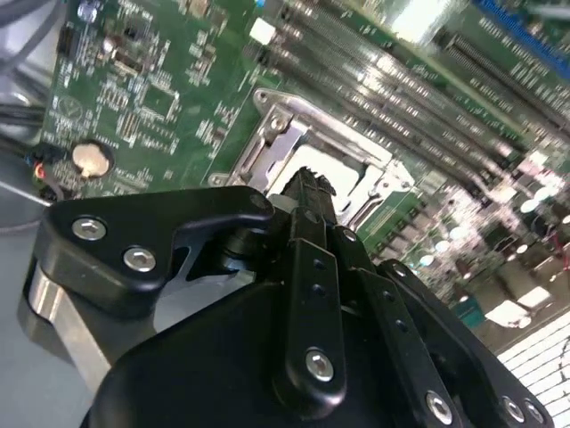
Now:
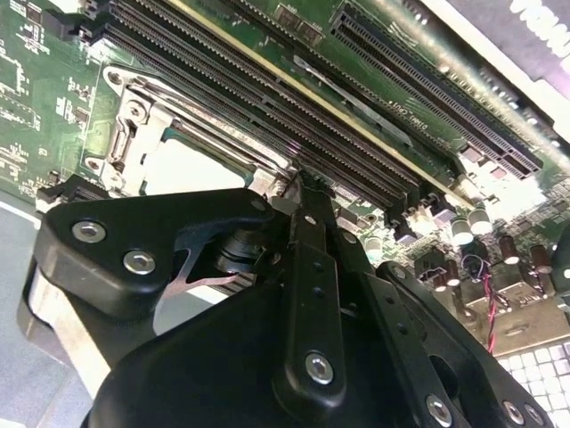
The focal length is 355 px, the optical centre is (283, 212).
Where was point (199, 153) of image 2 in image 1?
[324, 156]
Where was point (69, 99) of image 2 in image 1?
[211, 121]
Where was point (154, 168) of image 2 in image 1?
[280, 174]
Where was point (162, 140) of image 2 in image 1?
[294, 147]
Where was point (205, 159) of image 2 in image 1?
[329, 160]
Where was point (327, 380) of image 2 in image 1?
on the gripper
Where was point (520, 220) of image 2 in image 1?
[567, 187]
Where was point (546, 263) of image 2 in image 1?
out of view
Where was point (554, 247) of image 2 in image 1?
out of view
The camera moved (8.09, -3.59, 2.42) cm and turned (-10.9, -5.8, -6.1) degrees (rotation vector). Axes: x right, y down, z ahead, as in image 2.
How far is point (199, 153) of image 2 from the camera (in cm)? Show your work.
Same point in image 1: (324, 156)
Lens distortion: small
Corrected for the turn = (324, 156) rotated by (10.9, 5.8, 6.1) degrees = (374, 89)
Parallax in x = 374 - 199 = 175 px
Pixels from centre = 374 - 283 = 91 px
Depth = (focal length · move right - pixels from centre · move ahead) / parallax = (355 · 8.09 - 91 · 2.42) / 175 = (2871.95 - 220.22) / 175 = 2651.73 / 175 = 15.2 cm
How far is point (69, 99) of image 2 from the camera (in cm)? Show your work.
Same point in image 1: (211, 121)
Lens distortion: small
Corrected for the turn = (211, 121) rotated by (10.9, 5.8, 6.1) degrees = (258, 41)
Parallax in x = 258 - 69 = 189 px
Pixels from centre = 258 - 283 = -25 px
Depth = (focal length · move right - pixels from centre · move ahead) / parallax = (355 · 8.09 - (-25) · 2.42) / 189 = (2871.95 - (-60.5)) / 189 = 2932.45 / 189 = 15.5 cm
